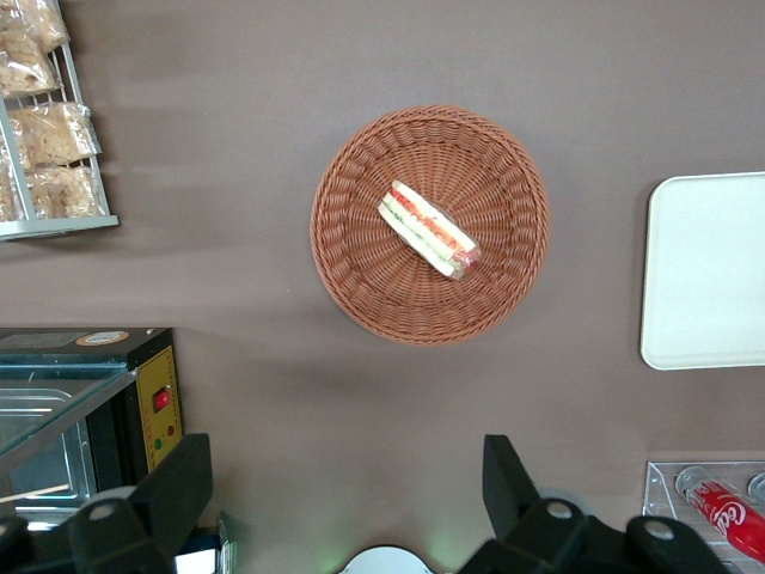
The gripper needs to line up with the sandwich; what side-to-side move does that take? Right by 0.063 m
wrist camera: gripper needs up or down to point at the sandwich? Up
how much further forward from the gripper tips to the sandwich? 0.378 m
